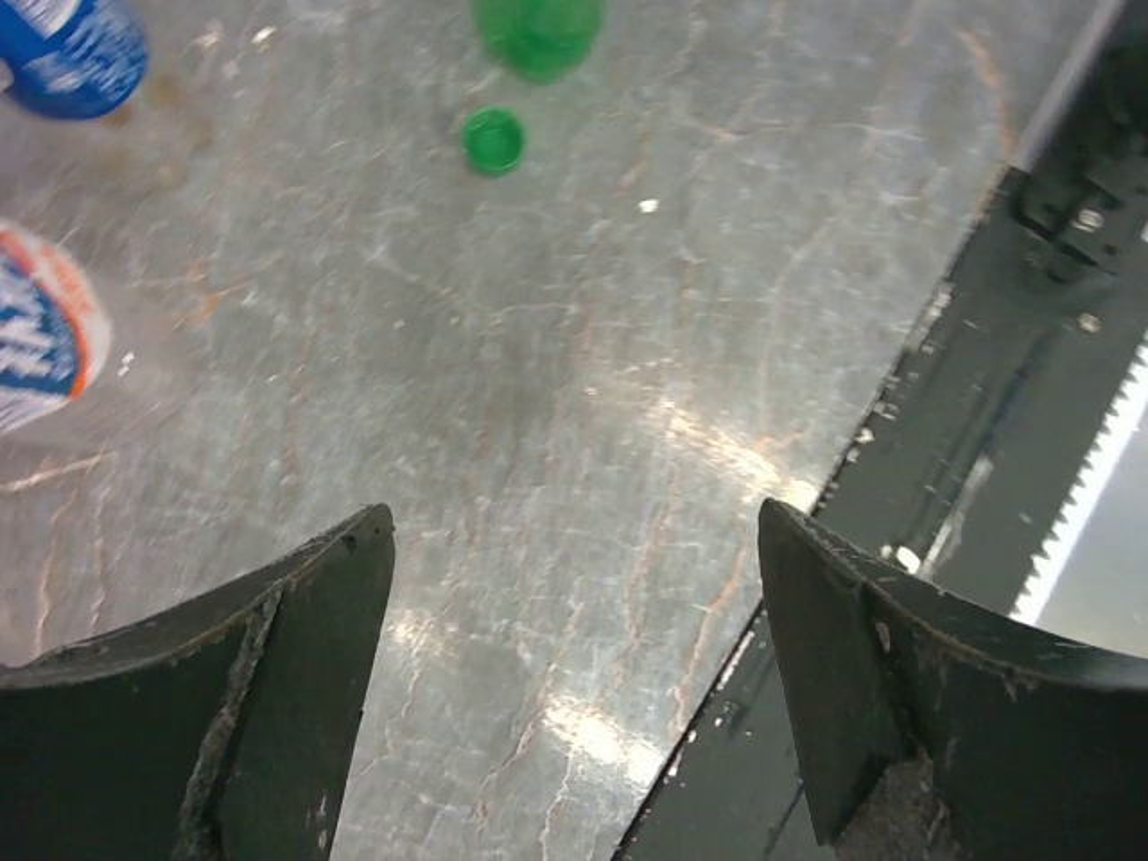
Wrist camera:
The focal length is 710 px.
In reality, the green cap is 30mm wide.
